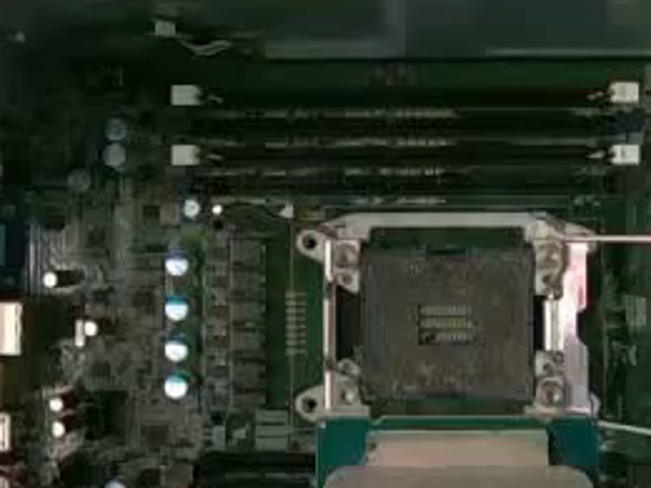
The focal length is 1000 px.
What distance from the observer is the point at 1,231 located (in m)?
0.353

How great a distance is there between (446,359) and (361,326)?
3.1cm

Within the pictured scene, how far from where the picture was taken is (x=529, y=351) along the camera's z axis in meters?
0.337

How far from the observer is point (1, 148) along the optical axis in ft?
1.108

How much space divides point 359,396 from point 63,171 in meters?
0.130

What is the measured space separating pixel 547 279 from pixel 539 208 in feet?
0.079

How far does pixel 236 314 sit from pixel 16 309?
70 mm

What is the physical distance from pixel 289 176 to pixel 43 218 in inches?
3.44

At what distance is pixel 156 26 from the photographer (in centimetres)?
30.4

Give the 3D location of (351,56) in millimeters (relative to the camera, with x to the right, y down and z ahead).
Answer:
(9, -66, 345)

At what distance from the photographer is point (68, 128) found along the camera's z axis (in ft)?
1.165

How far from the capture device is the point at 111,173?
0.354 m

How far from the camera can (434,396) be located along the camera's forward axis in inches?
13.45

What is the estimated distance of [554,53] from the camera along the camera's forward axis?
1.098ft

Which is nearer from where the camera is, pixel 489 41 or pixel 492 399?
pixel 489 41

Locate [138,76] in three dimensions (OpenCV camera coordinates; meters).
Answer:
(-0.065, -0.060, 0.353)

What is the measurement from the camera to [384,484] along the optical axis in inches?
6.24

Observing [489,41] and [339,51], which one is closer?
[489,41]

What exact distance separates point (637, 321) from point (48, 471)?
0.208m

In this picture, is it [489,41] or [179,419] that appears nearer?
[489,41]

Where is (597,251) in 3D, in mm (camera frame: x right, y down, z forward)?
(94, 2, 338)
